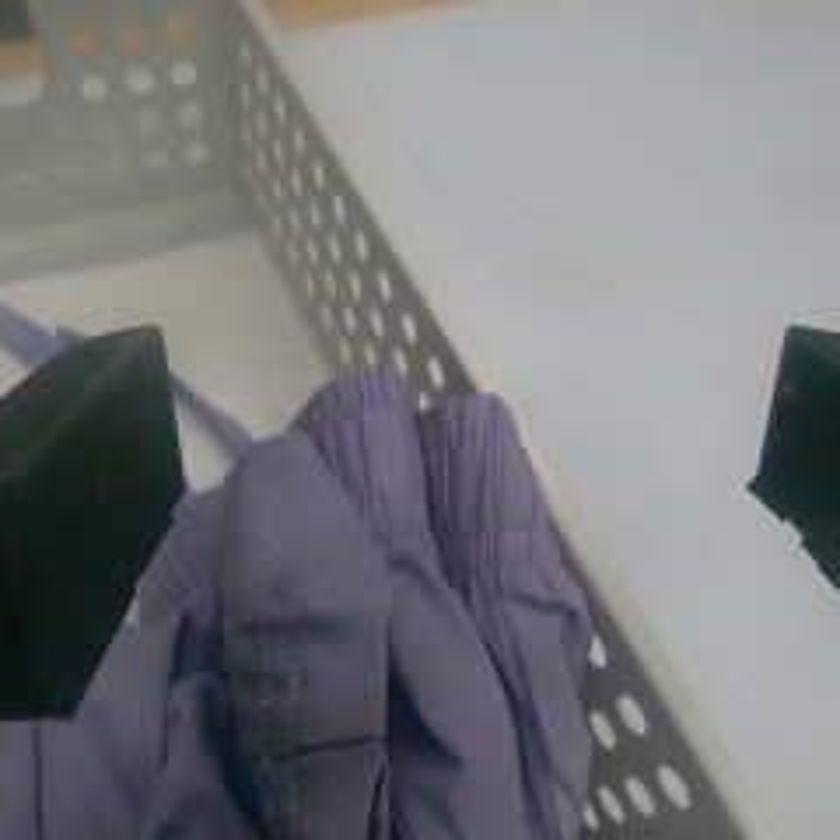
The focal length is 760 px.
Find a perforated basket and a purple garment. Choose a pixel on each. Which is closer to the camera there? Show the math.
Perforated basket: pixel (169, 148), depth ≈ 27.6 cm
Purple garment: pixel (509, 575), depth ≈ 14.6 cm
Compare the depths: 14.6 < 27.6
Answer: purple garment
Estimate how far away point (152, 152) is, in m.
0.274
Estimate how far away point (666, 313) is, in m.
0.310
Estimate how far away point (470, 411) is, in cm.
15.3
